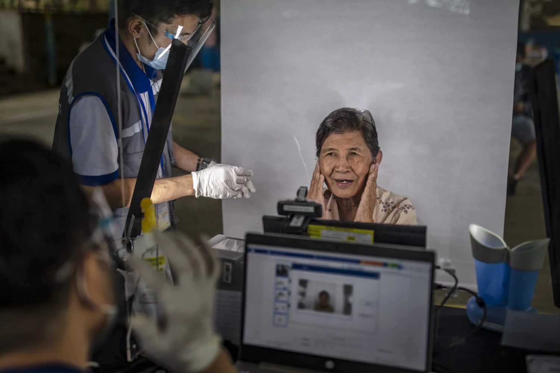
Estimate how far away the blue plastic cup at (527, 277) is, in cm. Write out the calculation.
Edge pixels: (530, 240), (516, 310)
Actual size ≈ 21.0 cm
Apparent size = √((530 − 516)² + (310 − 240)²) = 71 px
Focal length ≈ 470 px
Distance = focal length × actual size ÷ apparent size = 470 × 21.0 ÷ 71 = 139.0 cm
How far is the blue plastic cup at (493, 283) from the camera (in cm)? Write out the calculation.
Edge pixels: (492, 263), (492, 306)
Actual size ≈ 13.3 cm
Apparent size = 306 − 263 = 43 px
Distance = focal length × actual size ÷ apparent size = 470 × 13.3 ÷ 43 = 145.4 cm
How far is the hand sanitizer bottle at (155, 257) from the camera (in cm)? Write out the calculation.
Edge pixels: (149, 198), (149, 315)
Actual size ≈ 32.2 cm
Apparent size = 315 − 198 = 117 px
Distance = focal length × actual size ÷ apparent size = 470 × 32.2 ÷ 117 = 129.4 cm
